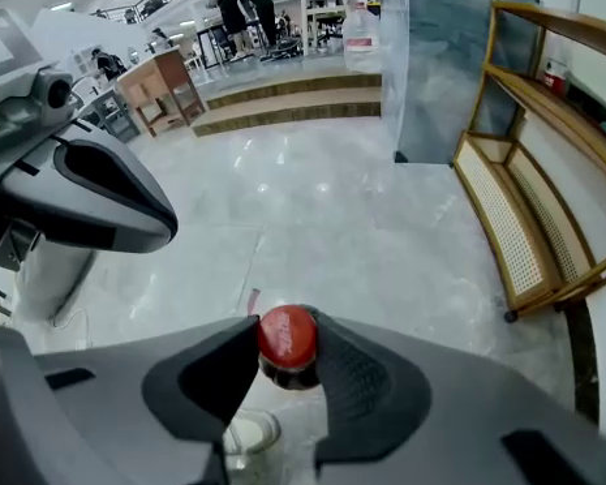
distance the surface at (413, 327) to the bottle at (287, 335) ... 53 cm
the surface at (150, 175) distance from lens ... 12 cm
the surface at (220, 189) distance to camera ... 92 cm
